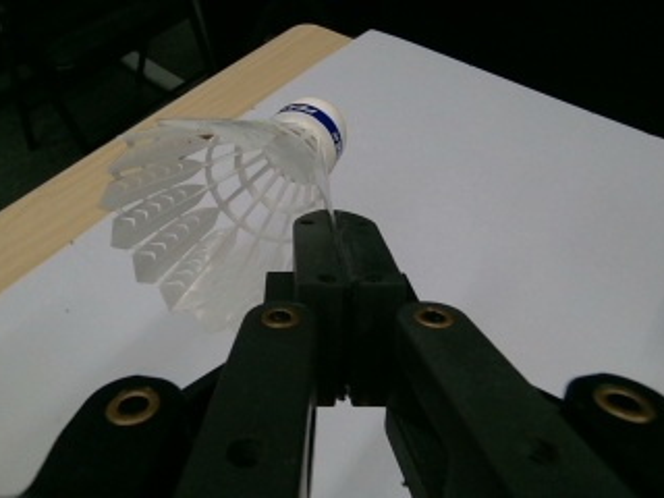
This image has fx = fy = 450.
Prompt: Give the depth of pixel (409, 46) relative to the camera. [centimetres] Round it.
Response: 49 centimetres

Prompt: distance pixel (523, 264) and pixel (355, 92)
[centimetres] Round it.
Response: 23 centimetres

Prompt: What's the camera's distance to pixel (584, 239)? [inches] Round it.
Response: 14 inches

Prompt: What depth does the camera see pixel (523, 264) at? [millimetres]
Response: 331 millimetres

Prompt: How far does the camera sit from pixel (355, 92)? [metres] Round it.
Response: 0.44 metres

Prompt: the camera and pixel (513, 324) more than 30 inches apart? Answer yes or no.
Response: no

